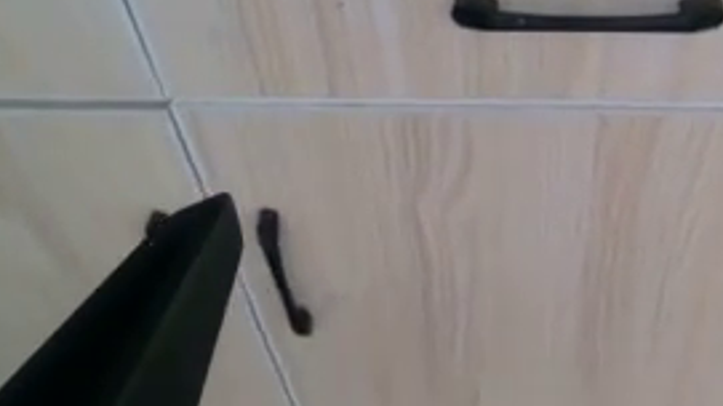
1. How far is point <537, 284> from me, looking through this camera in cm? Tell me briefly.
The distance between the lens and point <537, 284> is 64.0 cm.
2. Which of point <553, 164> and point <36, 220> is the camera farther from? Tell me briefly.
Of point <553, 164> and point <36, 220>, the one sitting further away is point <36, 220>.
3. which is nearer, point <601, 260> or point <182, 86>
Tell me briefly.
Between point <601, 260> and point <182, 86>, the one more in the foreground is point <182, 86>.
